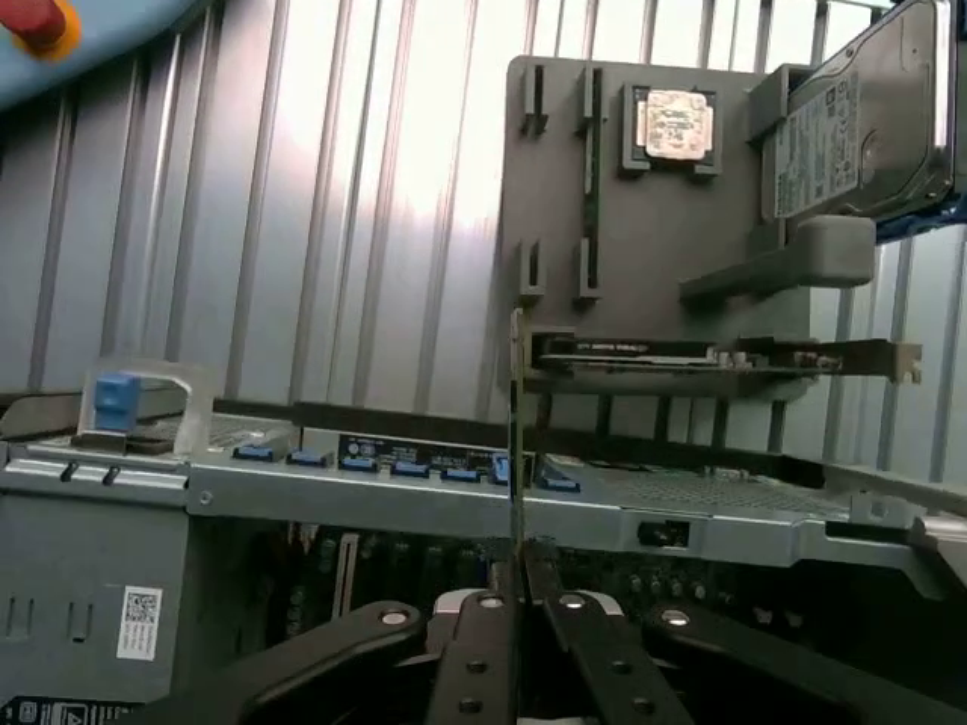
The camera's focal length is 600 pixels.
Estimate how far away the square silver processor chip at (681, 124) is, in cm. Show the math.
Physical size ≈ 4.9 cm
Opposite edges: (636, 124), (712, 124)
Size in the image = 712 - 636 = 76 px
Distance = focal length * physical size / size in the image = 600 * 4.9 / 76 = 38.7 cm
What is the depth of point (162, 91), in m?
0.370
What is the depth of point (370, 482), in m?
0.212
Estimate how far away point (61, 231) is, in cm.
36.3
